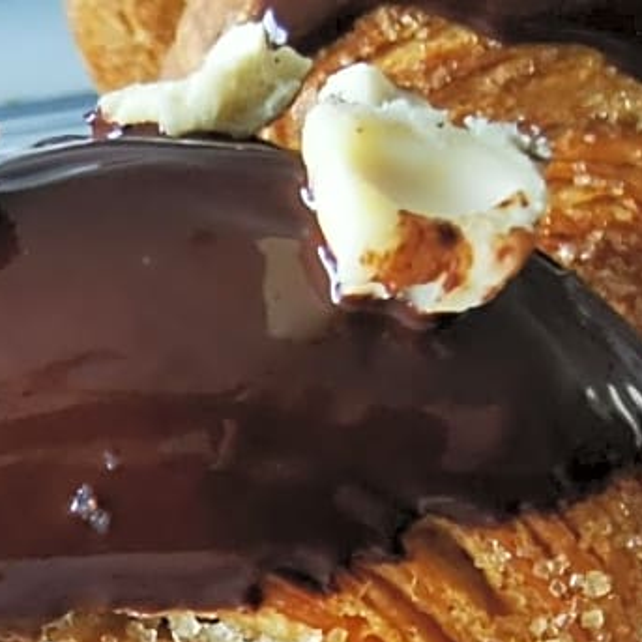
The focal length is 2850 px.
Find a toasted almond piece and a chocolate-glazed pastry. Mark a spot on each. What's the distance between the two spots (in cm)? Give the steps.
Toasted almond piece: at (418, 195), depth ≈ 20.6 cm
Chocolate-glazed pastry: at (40, 440), depth ≈ 20.7 cm
Offset in the image plane ≈ 3.3 cm
Depth offset = 20.7 − 20.6 = 0.1 cm
Straight-line distance = √(offset in the image plane² + depth offset²) = √(3.3² + 0.1²) = 3.3 cm
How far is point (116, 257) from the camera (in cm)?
21.1
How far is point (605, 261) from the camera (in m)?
0.273
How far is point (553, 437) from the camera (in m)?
0.212
